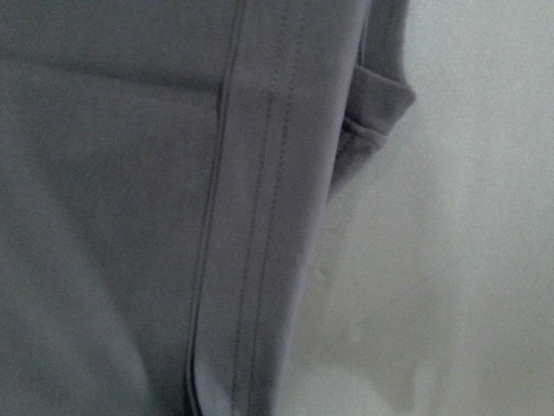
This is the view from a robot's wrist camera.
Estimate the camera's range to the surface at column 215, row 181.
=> 13.9 cm
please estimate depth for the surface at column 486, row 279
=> 15.7 cm
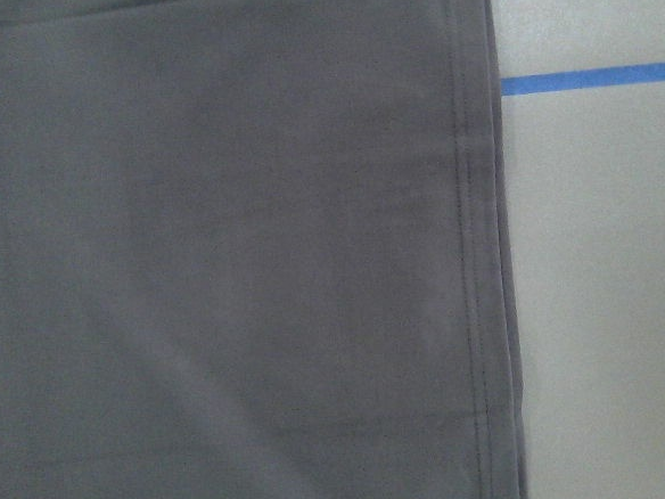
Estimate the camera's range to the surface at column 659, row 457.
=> 27.7 cm
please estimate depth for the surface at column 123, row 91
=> 32.6 cm
